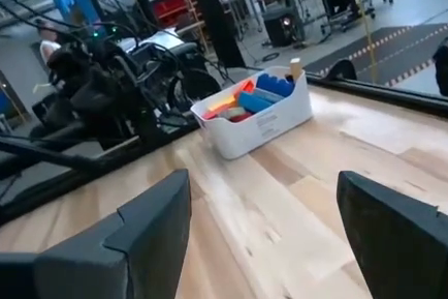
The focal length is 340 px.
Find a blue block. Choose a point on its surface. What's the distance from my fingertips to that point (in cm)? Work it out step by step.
Where the fingertips would meet: pixel (269, 183), depth ≈ 10.9 cm
Blue block: pixel (250, 102), depth ≈ 58.1 cm
Ahead = object depth - fingertip depth = 58.1 - 10.9 = 47.2 cm
Right of the fingertips ≈ 1.3 cm
Down from the fingertips ≈ -5.9 cm
Straight-line distance = sqrt(ahead^2 + right^2 + down^2) = sqrt(47.2^2 + 1.3^2 + (-5.9)^2) = 47.6 cm
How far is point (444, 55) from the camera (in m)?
1.955
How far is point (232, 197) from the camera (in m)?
0.460
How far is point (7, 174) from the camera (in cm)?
79.9
